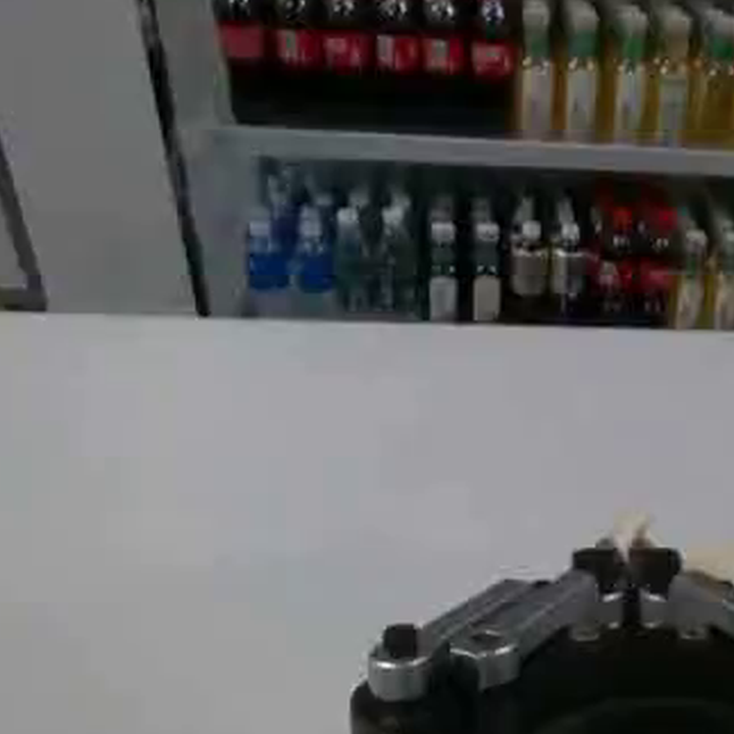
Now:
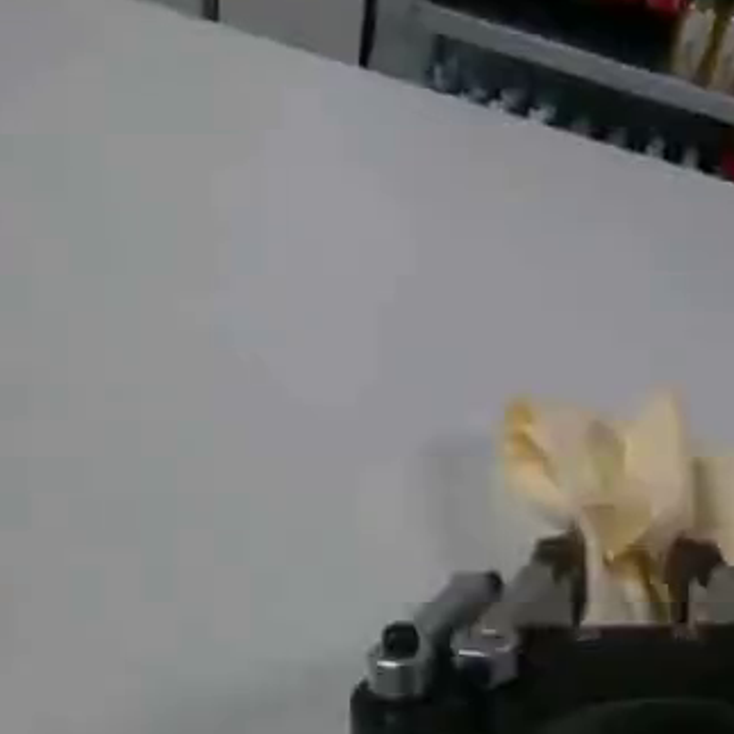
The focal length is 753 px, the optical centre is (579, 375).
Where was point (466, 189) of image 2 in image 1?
[333, 496]
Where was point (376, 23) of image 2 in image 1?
[186, 167]
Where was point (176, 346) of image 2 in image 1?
out of view
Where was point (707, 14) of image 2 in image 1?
[544, 68]
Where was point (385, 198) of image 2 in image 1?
[228, 574]
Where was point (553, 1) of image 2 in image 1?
[374, 92]
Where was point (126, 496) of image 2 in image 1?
out of view
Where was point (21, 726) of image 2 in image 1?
out of view
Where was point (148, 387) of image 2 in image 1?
out of view
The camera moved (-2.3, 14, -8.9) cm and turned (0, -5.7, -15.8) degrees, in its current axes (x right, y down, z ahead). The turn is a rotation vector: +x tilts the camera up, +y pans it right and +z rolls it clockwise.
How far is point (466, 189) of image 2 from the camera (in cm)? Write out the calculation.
In image 1: (333, 496)
Lens distortion: small
With the camera's turn undone = (333, 496) rotated by (0, 5.7, 15.8) degrees = (390, 433)
Disparity in y = 433 - 189 = 244 px
Pixels from centre = 433 - 375 = 58 px
Depth = (focal length * move down - pixels from centre * move ahead) / disparity = (753 * 14 - 58 * (-8.9)) / 244 = (10542 - (-516.2)) / 244 = 11058.2 / 244 = 45.3 cm
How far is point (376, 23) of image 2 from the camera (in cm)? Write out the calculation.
In image 1: (186, 167)
Lens distortion: small
With the camera's turn undone = (186, 167) rotated by (0, 5.7, 15.8) degrees = (343, 90)
Disparity in y = 90 - 23 = 67 px
Pixels from centre = 90 - 375 = -285 px
Depth = (focal length * move down - pixels from centre * move ahead) / disparity = (753 * 14 - (-285) * (-8.9)) / 67 = (10542 - 2536.5) / 67 = 8005.5 / 67 = 119.5 cm
